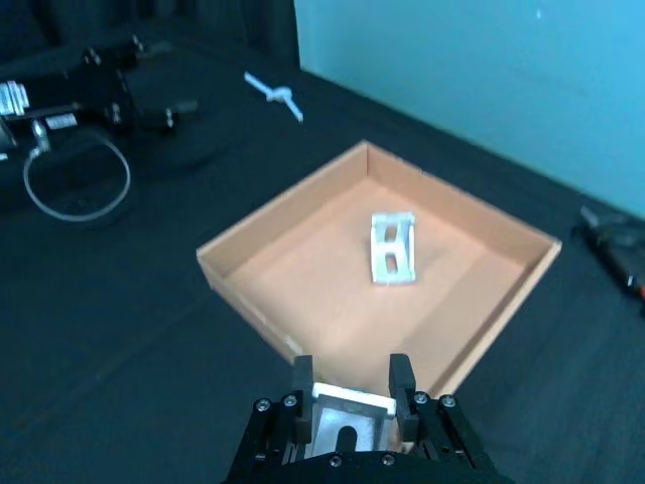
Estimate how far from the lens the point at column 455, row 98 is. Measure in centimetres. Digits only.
77.1
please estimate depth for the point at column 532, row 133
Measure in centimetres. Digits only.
70.6
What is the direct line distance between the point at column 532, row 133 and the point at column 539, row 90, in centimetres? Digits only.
7.9
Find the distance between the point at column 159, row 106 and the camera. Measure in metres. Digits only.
0.532
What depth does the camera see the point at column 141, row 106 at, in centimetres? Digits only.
53.3
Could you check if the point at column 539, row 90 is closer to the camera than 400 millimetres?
no
